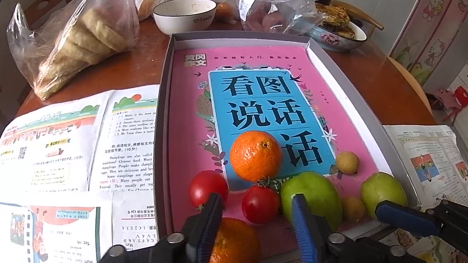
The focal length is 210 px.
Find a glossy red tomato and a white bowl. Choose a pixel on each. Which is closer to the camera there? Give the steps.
Glossy red tomato: at (260, 204), depth ~ 13.8 cm
White bowl: at (196, 15), depth ~ 26.7 cm
Compare the depths: 13.8 < 26.7
Closer: glossy red tomato
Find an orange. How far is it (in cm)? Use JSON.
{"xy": [236, 255], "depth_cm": 10.5}
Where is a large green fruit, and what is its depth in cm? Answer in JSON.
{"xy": [321, 195], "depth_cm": 13.6}
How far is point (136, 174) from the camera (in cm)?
16.8
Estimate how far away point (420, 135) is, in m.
0.281
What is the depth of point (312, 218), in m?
0.093
